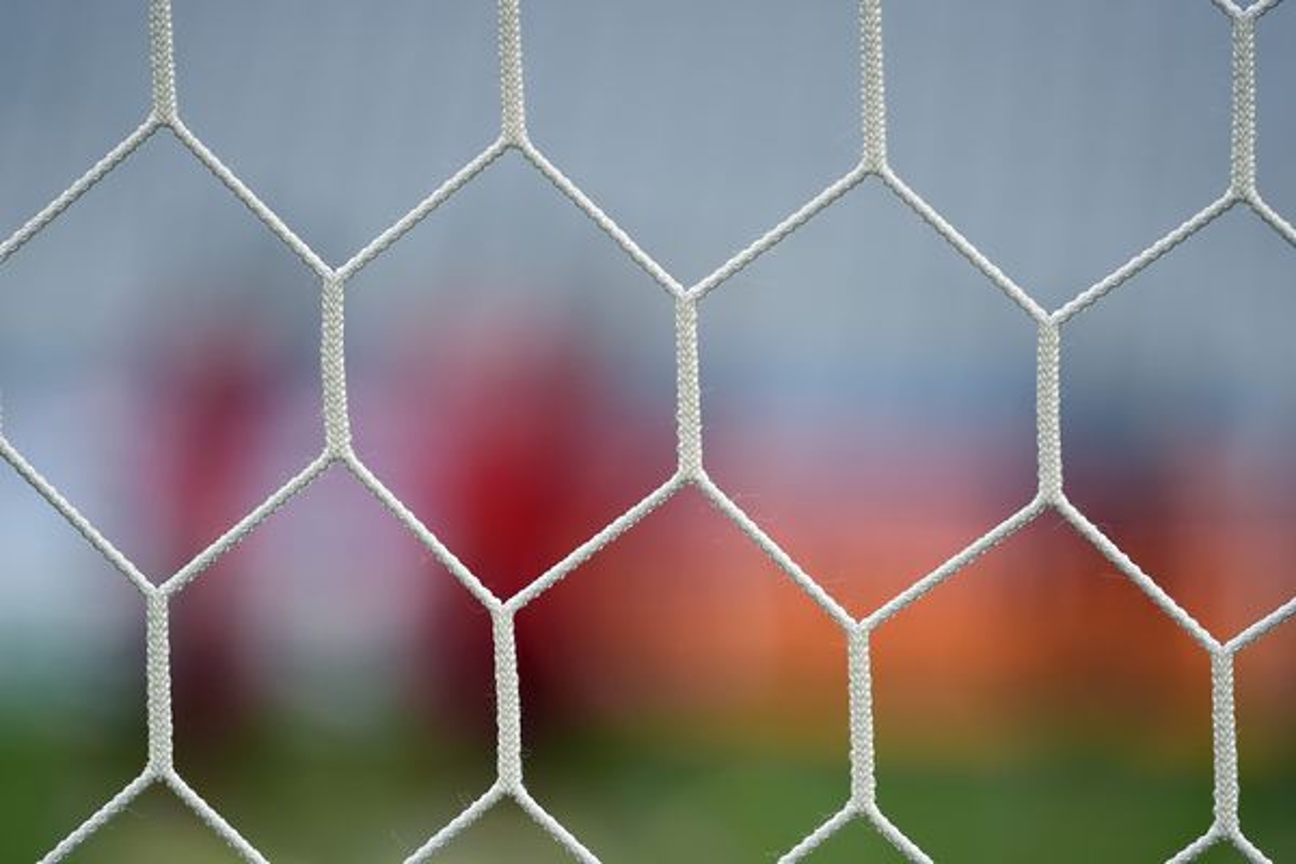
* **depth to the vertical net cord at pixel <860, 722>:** 0.82m
